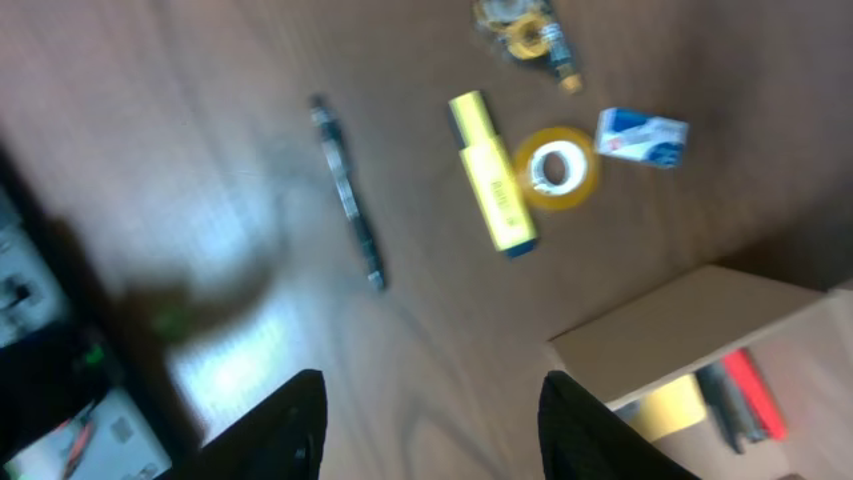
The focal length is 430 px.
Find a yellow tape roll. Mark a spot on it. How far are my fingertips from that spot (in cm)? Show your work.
Where the fingertips would meet: pixel (425, 394), depth ≈ 9.5 cm
Yellow tape roll: pixel (564, 142), depth ≈ 28.9 cm
Ahead = object depth - fingertip depth = 28.9 - 9.5 = 19.4 cm
Right of the fingertips ≈ 9.1 cm
Down from the fingertips ≈ -10.0 cm
Total distance = √(ahead² + right² + down²) = √(19.4² + 9.1² + (-10.0)²) = 23.6 cm
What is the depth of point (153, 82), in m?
0.297
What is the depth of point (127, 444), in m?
0.300
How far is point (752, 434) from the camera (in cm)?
31.6
